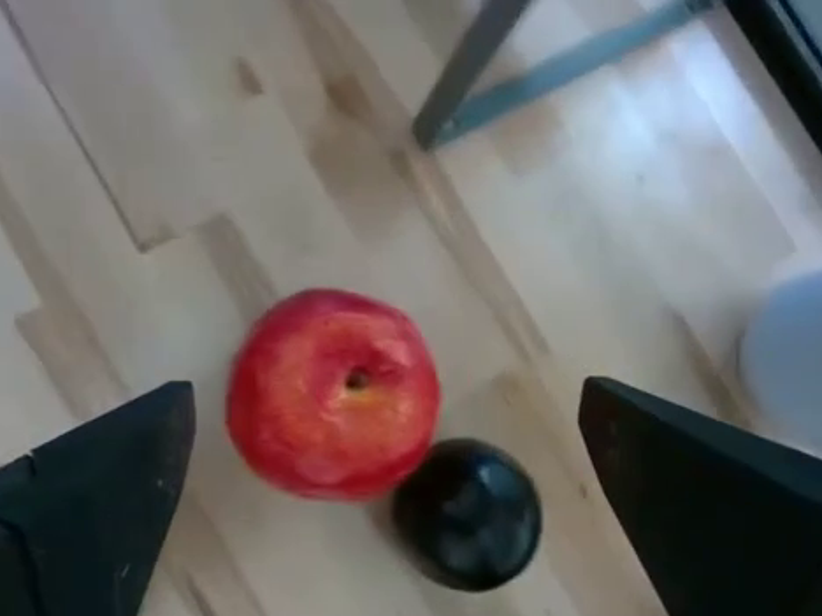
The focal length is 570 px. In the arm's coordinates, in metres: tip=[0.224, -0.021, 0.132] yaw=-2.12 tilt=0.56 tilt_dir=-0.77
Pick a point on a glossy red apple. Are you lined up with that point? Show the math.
Glossy red apple: pixel (332, 393)
Going straight down, the gripper lands at: (348, 415)
Error right in the image ≈ -0.006 m
Error up in the image ≈ 0.007 m
Image right, in the arm's axes = (cos(yaw), sin(yaw)) = (cos(-2.12), sin(-2.12)) = (-0.522, -0.853)
Image up, in the arm's axes = (-sin(yaw), cos(yaw)) = (0.853, -0.522)
Move = error right × image right + error up × image up = -0.006 × (-0.522, -0.853) + 0.007 × (0.853, -0.522) = (0.009, 0.001) m
New position = tip + move = (0.224, -0.021) + (0.009, 0.001) = (0.233, -0.020) m
Length of the move = √(0.009² + 0.001²) = 0.009 m
Lined up (within 0.02 m)? 0.009 < 0.02, so yes
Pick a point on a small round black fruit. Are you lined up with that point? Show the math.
Small round black fruit: pixel (468, 515)
Going straight down, the gripper lands at: (348, 415)
Error right in the image ≈ 0.048 m
Error up in the image ≈ -0.036 m
Image right, in the arm's axes = (cos(yaw), sin(yaw)) = (cos(-2.12), sin(-2.12)) = (-0.522, -0.853)
Image up, in the arm's axes = (-sin(yaw), cos(yaw)) = (0.853, -0.522)
Move = error right × image right + error up × image up = 0.048 × (-0.522, -0.853) + (-0.036) × (0.853, -0.522) = (-0.056, -0.022) m
New position = tip + move = (0.224, -0.021) + (-0.056, -0.022) = (0.168, -0.043) m
Length of the move = √((-0.056)² + (-0.022)²) = 0.060 m
Lined up (within 0.02 m)? 0.060 ≥ 0.02, so no
